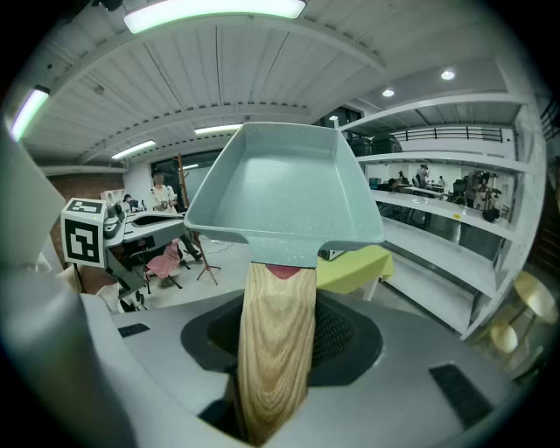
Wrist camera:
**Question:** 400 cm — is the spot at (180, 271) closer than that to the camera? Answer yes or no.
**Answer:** yes

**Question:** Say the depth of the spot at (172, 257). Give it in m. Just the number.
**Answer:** 1.531

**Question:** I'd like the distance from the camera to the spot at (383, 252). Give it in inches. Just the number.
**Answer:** 28.3

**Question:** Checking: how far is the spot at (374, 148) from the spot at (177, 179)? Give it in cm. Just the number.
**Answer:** 538.3

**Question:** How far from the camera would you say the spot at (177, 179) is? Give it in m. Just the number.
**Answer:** 3.802

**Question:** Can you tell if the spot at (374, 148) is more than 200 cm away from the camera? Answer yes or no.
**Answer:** no

